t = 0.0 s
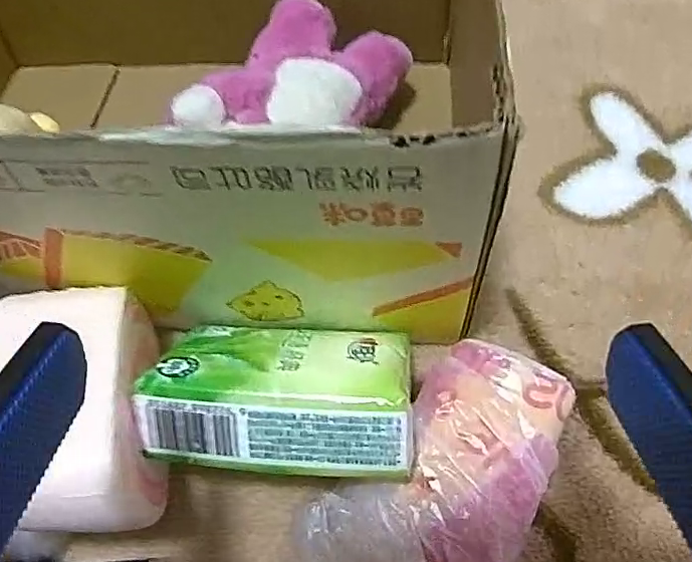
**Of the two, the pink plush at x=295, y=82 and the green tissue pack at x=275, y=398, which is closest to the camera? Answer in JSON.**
{"estimate": "green tissue pack"}

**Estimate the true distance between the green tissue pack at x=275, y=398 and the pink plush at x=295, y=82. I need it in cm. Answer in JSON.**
{"estimate_cm": 11.6}

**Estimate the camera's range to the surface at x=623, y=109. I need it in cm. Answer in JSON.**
{"estimate_cm": 25.4}

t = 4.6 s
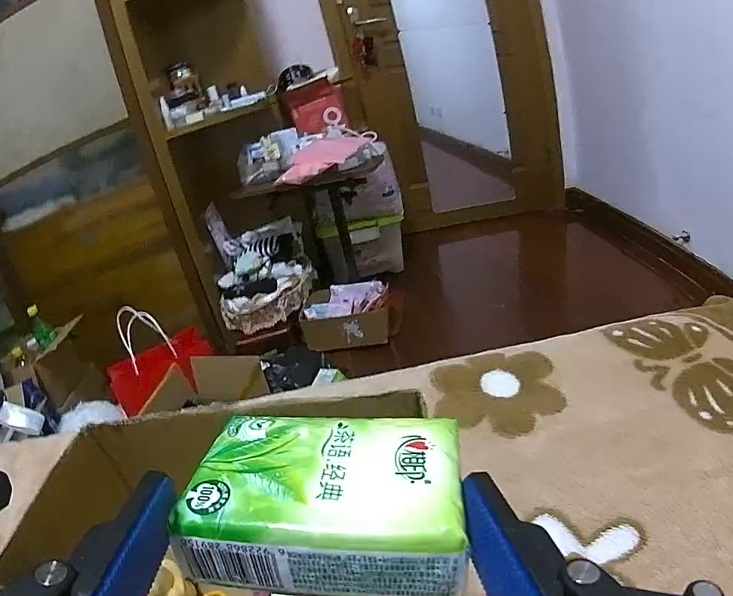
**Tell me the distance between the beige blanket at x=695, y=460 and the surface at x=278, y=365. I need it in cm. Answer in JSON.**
{"estimate_cm": 93.7}

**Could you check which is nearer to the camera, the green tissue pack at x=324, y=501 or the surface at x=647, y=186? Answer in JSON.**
{"estimate": "green tissue pack at x=324, y=501"}

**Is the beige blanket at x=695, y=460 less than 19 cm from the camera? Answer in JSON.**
{"estimate": false}

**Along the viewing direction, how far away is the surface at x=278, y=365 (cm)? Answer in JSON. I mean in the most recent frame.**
{"estimate_cm": 108.3}

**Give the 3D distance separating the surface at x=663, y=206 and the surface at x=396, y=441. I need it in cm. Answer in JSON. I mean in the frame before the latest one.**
{"estimate_cm": 15.1}

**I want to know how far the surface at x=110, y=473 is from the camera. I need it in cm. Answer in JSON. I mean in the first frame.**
{"estimate_cm": 14.7}

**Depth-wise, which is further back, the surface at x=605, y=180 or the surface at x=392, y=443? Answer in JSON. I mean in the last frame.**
{"estimate": "surface at x=605, y=180"}

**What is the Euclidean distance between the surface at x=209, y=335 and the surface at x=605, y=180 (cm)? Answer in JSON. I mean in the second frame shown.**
{"estimate_cm": 166.2}

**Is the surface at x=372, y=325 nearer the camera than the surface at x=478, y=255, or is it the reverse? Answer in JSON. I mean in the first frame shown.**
{"estimate": "surface at x=478, y=255"}

